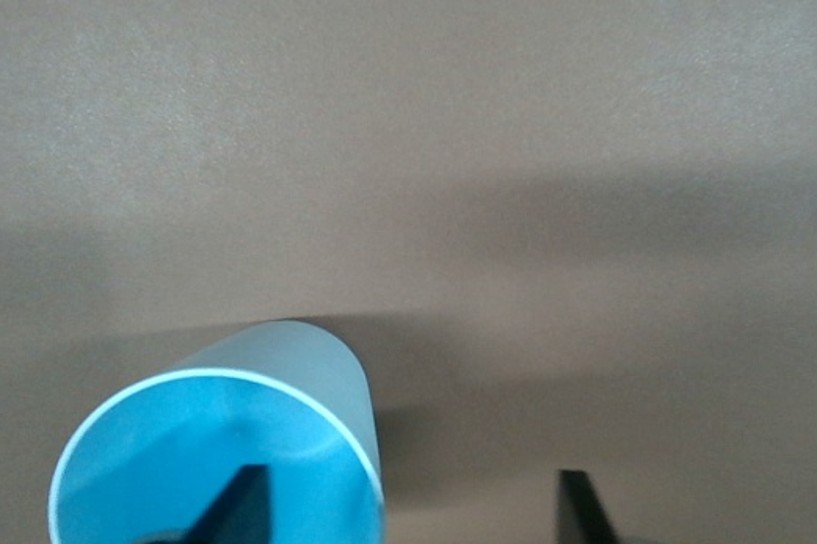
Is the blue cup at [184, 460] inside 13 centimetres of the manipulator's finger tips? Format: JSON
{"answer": true}
